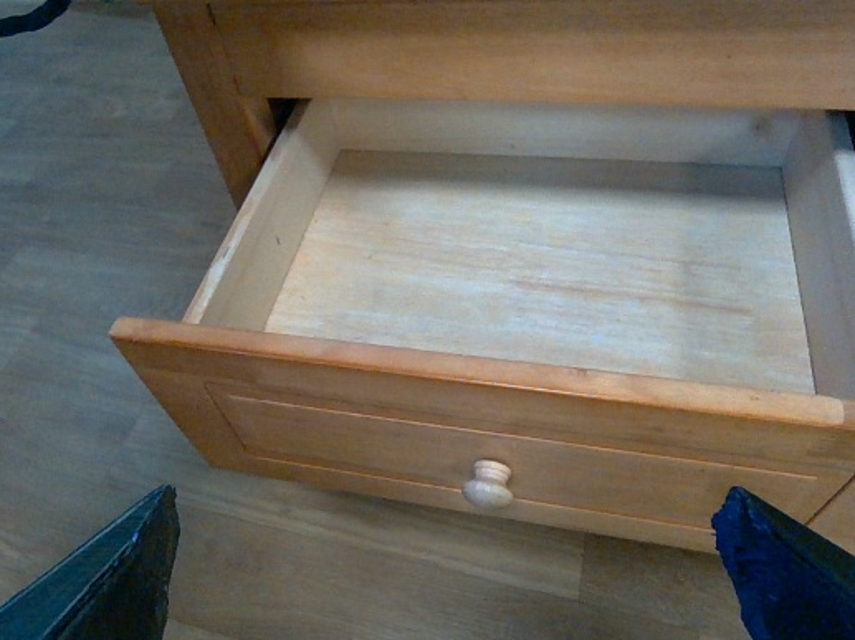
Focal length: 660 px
Are my finger tips less than 86 cm off from the drawer @ (544, 265)?

yes

